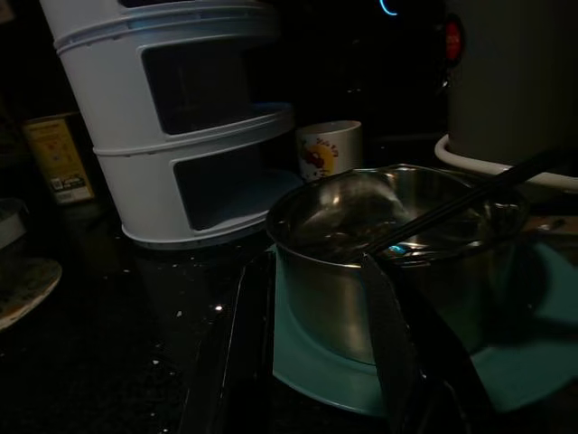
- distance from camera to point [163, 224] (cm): 37.5
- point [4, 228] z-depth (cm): 32.7
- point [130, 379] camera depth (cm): 22.5
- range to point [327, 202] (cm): 28.1
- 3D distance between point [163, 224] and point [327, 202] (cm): 18.6
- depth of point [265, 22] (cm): 36.0
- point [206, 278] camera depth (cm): 32.8
